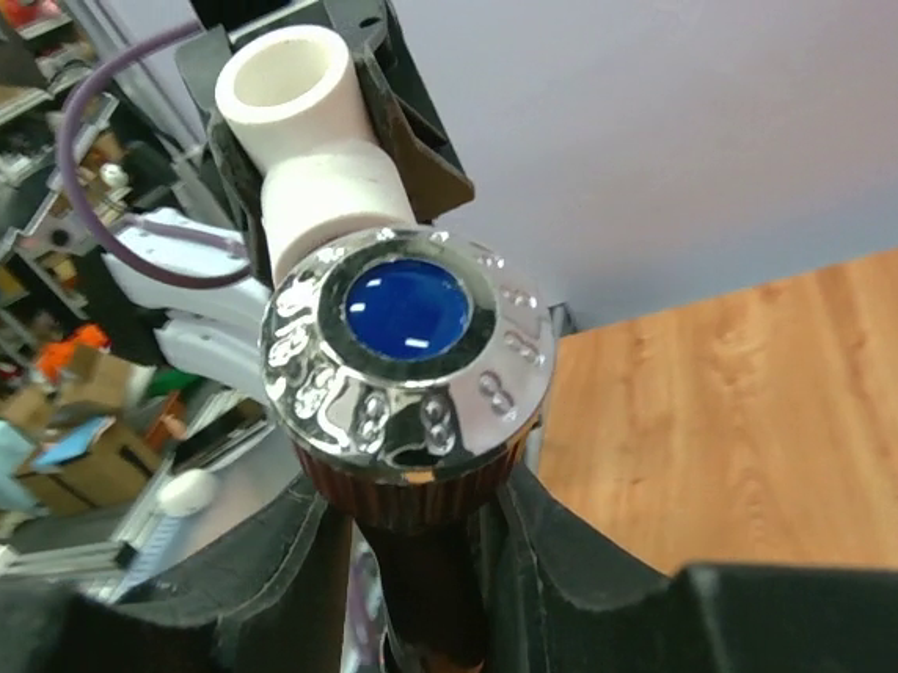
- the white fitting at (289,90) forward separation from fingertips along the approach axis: 3 inches
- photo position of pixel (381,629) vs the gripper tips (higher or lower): Lower
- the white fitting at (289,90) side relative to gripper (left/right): Left
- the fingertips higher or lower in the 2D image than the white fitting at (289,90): Lower
